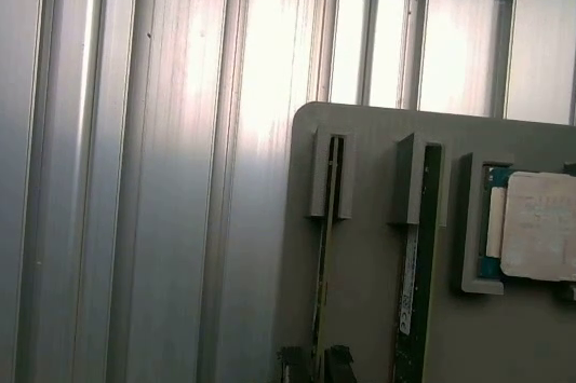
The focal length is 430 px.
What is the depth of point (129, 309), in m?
0.184
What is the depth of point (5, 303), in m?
0.183
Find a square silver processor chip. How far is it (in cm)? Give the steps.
Position in the image: (554, 215)
Opposite edges: (548, 281), (558, 174)
Apparent span = √((558 − 548)² + (281 − 174)²) = 107 px
Physical span ≈ 4.3 cm
Distance from the camera = focal length × physical span / apparent span = 430 × 4.3 / 107 = 17.3 cm
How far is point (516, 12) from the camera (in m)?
0.189
